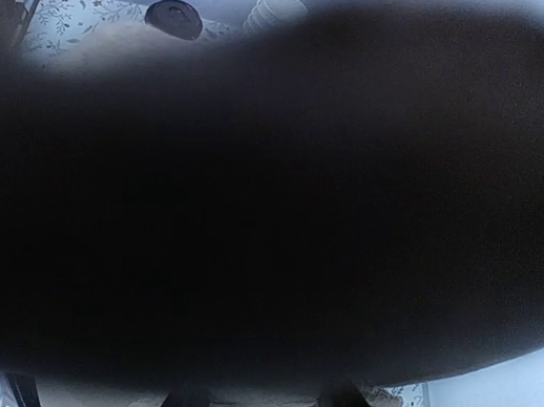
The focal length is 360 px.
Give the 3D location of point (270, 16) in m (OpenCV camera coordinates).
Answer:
(0.000, -0.292, 0.506)

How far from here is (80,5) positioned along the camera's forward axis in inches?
20.59

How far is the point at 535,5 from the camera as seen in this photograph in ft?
1.427

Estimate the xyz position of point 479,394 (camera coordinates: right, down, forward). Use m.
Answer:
(0.369, 0.337, 0.497)

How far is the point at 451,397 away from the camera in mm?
544

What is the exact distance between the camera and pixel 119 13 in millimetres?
560

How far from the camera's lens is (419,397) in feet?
1.846

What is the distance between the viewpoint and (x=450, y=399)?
21.47 inches

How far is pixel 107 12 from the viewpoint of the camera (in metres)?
0.548

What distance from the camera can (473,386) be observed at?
511 mm

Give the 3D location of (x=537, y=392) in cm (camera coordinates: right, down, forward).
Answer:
(42.6, 30.1, 40.7)

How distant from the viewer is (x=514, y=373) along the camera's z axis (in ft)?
1.480
